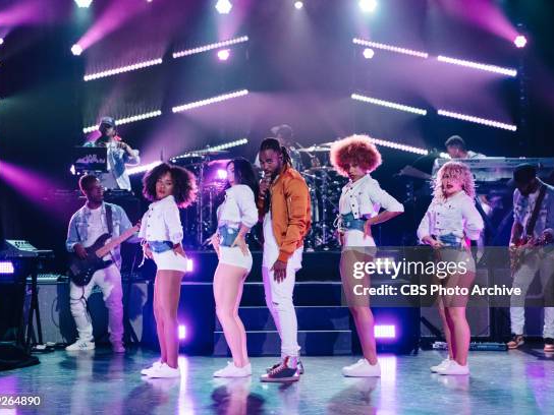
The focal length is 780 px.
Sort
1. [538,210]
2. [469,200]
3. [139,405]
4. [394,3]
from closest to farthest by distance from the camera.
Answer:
[139,405] < [469,200] < [538,210] < [394,3]

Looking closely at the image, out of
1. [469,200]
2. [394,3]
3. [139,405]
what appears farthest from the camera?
[394,3]

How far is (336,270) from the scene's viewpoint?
9.31 m

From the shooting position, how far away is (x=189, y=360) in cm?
785

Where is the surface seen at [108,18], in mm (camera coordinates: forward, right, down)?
(11221, -2420, -2712)

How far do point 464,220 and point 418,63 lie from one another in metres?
7.01

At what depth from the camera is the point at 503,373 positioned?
691cm

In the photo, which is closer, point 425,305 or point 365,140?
point 365,140

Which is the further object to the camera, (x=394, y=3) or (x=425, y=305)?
(x=394, y=3)

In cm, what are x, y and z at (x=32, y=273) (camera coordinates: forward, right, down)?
(834, -261, 70)

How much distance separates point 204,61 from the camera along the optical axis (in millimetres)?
13295

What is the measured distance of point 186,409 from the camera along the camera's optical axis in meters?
5.23

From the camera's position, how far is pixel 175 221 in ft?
21.2

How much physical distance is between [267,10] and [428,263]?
20.7 feet

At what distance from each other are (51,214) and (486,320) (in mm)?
5649

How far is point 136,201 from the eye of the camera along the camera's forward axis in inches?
404

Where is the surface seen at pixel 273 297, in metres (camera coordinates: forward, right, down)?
(6.25, -0.03, 0.72)

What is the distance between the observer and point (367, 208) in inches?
255

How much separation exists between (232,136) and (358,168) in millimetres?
7295

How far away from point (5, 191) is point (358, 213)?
17.6 feet

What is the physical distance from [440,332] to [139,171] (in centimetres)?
556

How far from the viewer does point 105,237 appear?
896 cm

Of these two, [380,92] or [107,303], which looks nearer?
[107,303]
